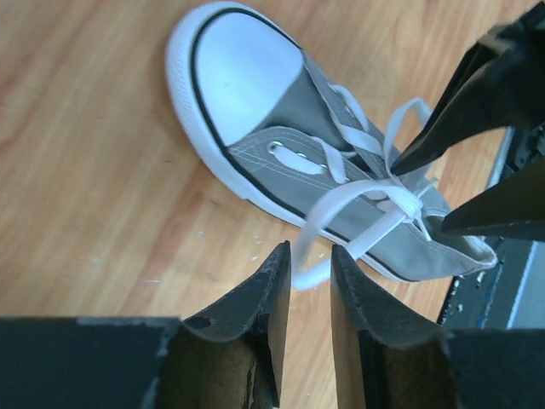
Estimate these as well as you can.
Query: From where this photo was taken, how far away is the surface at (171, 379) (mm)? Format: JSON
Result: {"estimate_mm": 33}
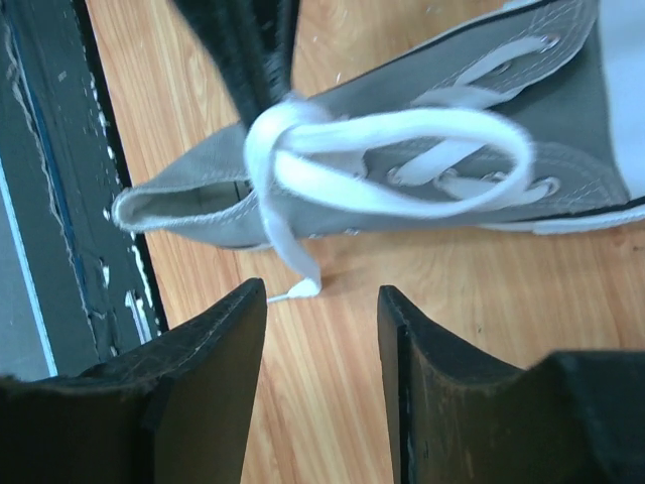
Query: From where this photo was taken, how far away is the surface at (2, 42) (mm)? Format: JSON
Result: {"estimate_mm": 333}
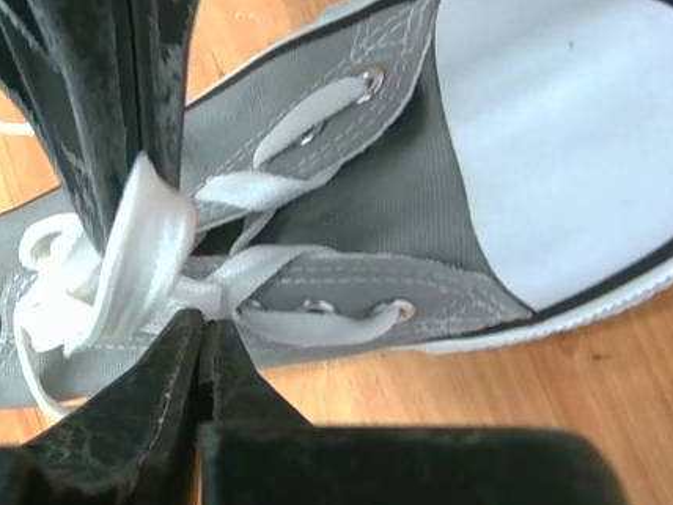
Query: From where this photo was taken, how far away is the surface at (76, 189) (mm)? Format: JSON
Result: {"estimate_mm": 114}
